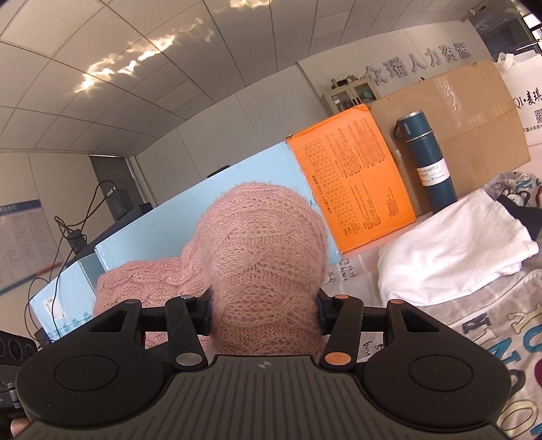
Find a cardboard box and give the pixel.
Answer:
(474,112)

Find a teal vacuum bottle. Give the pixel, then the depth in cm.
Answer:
[427, 159], 39.9 cm

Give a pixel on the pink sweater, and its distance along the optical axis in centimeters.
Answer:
(261,250), 11.7 centimeters

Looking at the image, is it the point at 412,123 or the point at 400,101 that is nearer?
the point at 412,123

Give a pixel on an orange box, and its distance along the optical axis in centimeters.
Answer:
[359, 183], 51.1 centimeters

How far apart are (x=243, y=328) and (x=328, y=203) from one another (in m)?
0.476

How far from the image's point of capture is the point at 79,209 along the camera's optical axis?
2.548m

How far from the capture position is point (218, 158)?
13.603 ft

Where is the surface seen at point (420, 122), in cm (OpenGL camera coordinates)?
(29.8, 19.5, -38.1)

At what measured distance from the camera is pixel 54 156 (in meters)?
2.301

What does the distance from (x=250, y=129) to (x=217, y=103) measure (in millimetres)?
762

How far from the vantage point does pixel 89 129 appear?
2469 millimetres

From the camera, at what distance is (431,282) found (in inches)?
9.76

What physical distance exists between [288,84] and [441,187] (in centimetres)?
405.9

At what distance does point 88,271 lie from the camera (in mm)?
501

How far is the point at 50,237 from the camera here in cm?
196.2

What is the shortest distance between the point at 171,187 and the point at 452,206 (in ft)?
14.632

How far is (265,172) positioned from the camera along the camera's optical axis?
47.9 centimetres

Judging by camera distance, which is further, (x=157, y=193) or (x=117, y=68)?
(x=157, y=193)

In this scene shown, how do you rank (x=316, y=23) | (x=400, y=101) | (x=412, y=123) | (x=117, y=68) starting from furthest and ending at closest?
(x=316, y=23)
(x=117, y=68)
(x=400, y=101)
(x=412, y=123)

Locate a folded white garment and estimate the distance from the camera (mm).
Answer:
(451, 247), 273 mm

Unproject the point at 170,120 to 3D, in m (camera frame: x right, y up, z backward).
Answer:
(-1.495, 1.705, -3.691)
